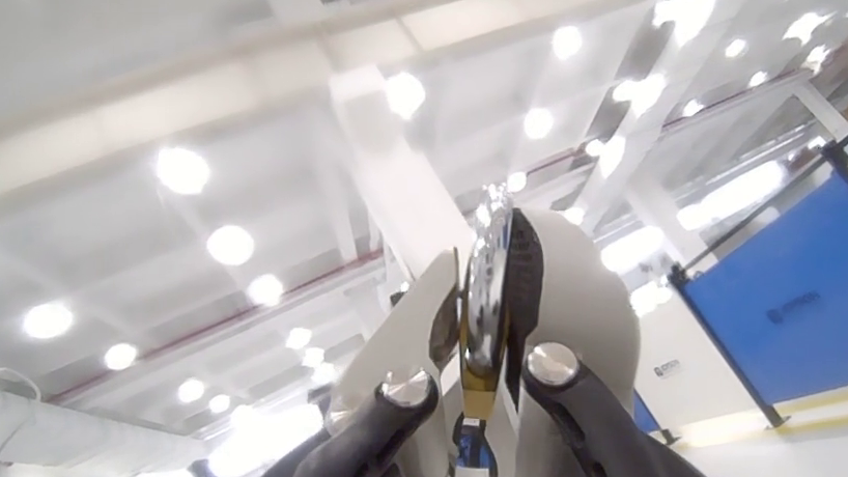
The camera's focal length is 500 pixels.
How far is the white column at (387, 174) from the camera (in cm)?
329.5
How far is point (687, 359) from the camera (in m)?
3.914
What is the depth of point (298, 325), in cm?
658.8
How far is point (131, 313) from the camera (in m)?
4.995
